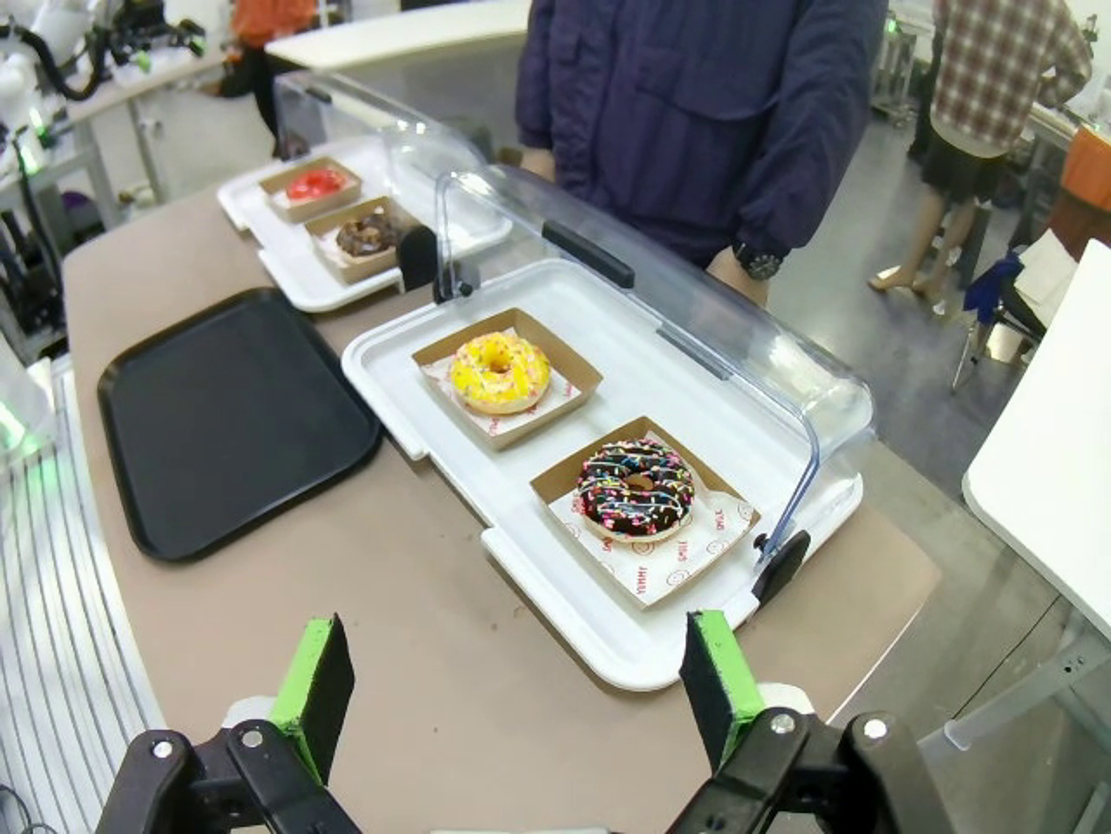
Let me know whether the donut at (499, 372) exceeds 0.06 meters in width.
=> yes
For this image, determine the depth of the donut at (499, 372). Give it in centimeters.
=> It's roughly 60.4 centimeters from the lens.
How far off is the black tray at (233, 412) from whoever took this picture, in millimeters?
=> Roughly 586 millimeters from the viewpoint.
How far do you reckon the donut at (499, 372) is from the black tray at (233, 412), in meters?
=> Straight line: 0.279 meters.
